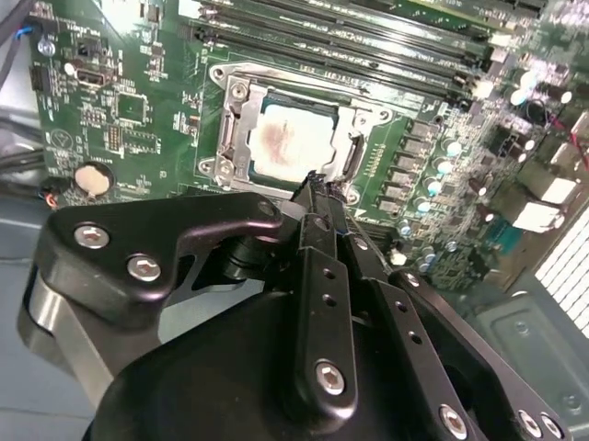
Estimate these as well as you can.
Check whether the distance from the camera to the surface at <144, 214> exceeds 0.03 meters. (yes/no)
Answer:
yes
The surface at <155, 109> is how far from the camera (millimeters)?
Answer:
203 millimeters
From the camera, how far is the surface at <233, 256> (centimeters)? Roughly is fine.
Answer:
11 centimeters
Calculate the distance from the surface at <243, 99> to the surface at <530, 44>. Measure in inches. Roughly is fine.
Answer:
6 inches
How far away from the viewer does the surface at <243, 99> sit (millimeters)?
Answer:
196 millimeters
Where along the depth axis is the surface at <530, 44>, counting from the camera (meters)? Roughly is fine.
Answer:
0.19 meters
